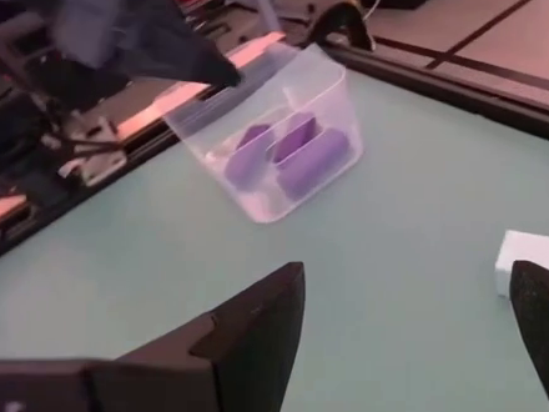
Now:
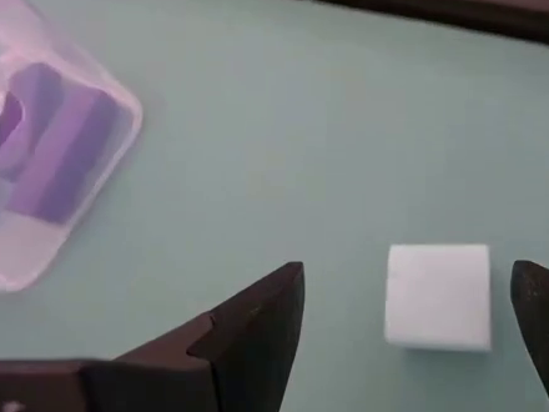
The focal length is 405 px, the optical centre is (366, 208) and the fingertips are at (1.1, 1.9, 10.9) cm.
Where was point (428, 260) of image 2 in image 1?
[526, 240]
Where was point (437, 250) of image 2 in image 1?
[533, 236]
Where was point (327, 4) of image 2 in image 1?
[492, 120]
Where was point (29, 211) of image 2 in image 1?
[283, 186]
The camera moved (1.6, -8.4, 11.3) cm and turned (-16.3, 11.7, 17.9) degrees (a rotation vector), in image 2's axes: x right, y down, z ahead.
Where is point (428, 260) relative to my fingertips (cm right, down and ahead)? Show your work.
Match in image 1: (526, 240)
Lens distortion: small
With the camera's turn undone = (526, 240) rotated by (16.3, -11.7, -17.9) degrees = (425, 89)
Shift in y = 89 - 260 = -171 px
Pixels from centre = 89 - 208 = -119 px
Depth = (focal length × move down - pixels from centre × move ahead) / shift = (405 × (-8.4) - (-119) × 11.3) / (-171) = (-3402 - (-1344.7)) / (-171) = -2057.3 / (-171) = 12.0 cm
Right of the camera = (x - centre x) × depth / focal length = (428 - 366) × 12.0 / 405 = 1.8 cm
Down from the camera = (y - centre y) × depth / focal length = (260 - 208) × 12.0 / 405 = 1.5 cm
From the fingertips = (right, down, depth) - fingertips = (1.8, 1.5, 12.0) - (1.1, 1.9, 10.9) = (0.7, -0.4, 1.1) cm
If I closed now, would that point be between the fingertips? maybe
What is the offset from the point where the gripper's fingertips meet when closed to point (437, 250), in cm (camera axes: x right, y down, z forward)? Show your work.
Match in image 1: (533, 236)
Lens distortion: small
With the camera's turn undone = (533, 236) rotated by (16.3, -11.7, -17.9) degrees = (430, 83)
Shift in y = 83 - 250 = -167 px
Pixels from centre = 83 - 208 = -125 px
Depth = (focal length × move down - pixels from centre × move ahead) / shift = (405 × (-8.4) - (-125) × 11.3) / (-167) = (-3402 - (-1412.5)) / (-167) = -1989.5 / (-167) = 11.9 cm
Right of the camera = (x - centre x) × depth / focal length = (437 - 366) × 11.9 / 405 = 2.1 cm
Down from the camera = (y - centre y) × depth / focal length = (250 - 208) × 11.9 / 405 = 1.2 cm
From the fingertips = (right, down, depth) - fingertips = (2.1, 1.2, 11.9) - (1.1, 1.9, 10.9) = (1.0, -0.7, 1.0) cm
If I closed now, would that point be between the fingertips? maybe
